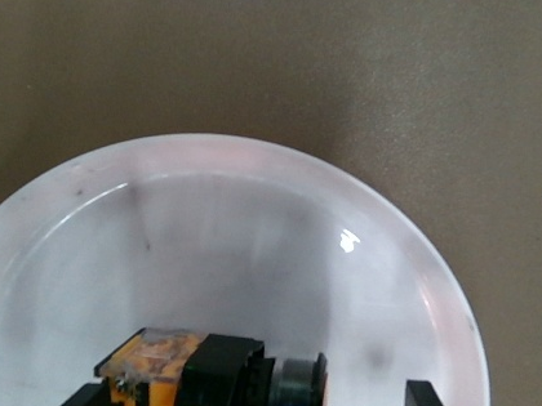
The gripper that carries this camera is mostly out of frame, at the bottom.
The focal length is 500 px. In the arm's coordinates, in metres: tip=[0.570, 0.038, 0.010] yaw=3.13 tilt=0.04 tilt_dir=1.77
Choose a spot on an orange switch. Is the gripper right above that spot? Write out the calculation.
Orange switch: at (216, 398)
Spot straight below the gripper: (263, 392)
Error right in the image ≈ -0.013 m
Error up in the image ≈ 0.008 m
Image right, in the arm's axes = (cos(yaw), sin(yaw)) = (cos(3.13), sin(3.13)) = (-1.000, 0.012)
Image up, in the arm's axes = (-sin(yaw), cos(yaw)) = (-0.012, -1.000)
Move = error right × image right + error up × image up = -0.013 × (-1.000, 0.012) + 0.008 × (-0.012, -1.000) = (0.013, -0.008) m
Target = tip + move = (0.570, 0.038) + (0.013, -0.008) = (0.583, 0.030) m
Length of the move = √(0.013² + (-0.008)²) = 0.015 m
Lined up (within 0.02 m)? 0.015 < 0.02, so yes
